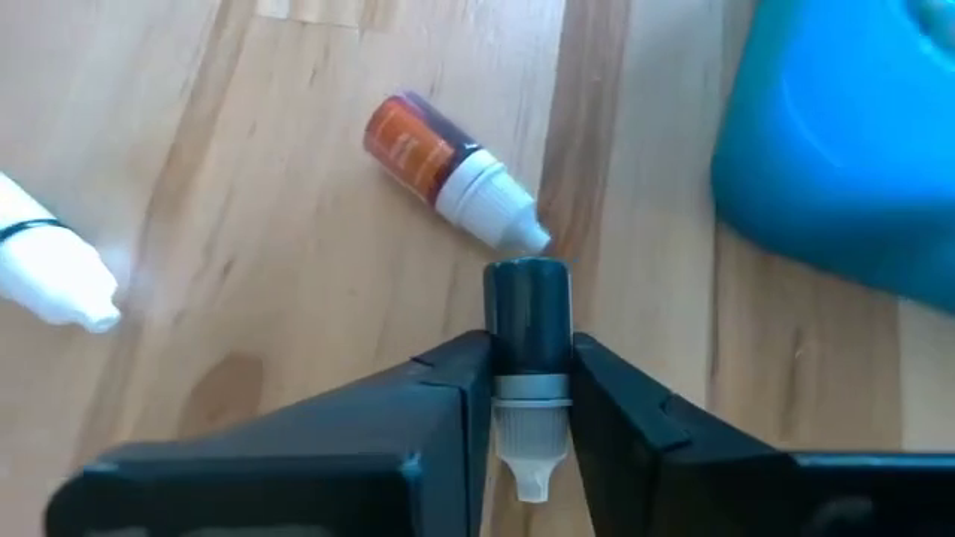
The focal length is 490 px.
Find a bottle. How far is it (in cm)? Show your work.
Location: (439, 163)
Edge pixels: (375, 111), (544, 248)
Apparent size = √((544 - 375)² + (248 - 111)²) = 218 px
Actual size ≈ 5.0 cm
Distance = focal length × actual size / apparent size = 490 × 5.0 / 218 = 11.2 cm
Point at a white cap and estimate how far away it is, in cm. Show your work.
Location: (485, 202)
Edge pixels: (473, 235), (521, 187)
Apparent size = √((521 - 473)² + (235 - 187)²) = 68 px
Actual size ≈ 1.6 cm
Distance = focal length × actual size / apparent size = 490 × 1.6 / 68 = 11.5 cm
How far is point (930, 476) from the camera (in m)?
0.036
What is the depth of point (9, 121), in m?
0.128
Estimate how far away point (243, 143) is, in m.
0.124
